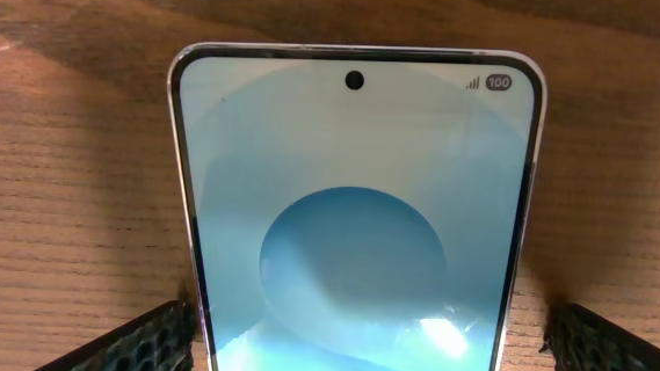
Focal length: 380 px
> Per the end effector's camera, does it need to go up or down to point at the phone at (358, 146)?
Shift up, then it points at the phone.
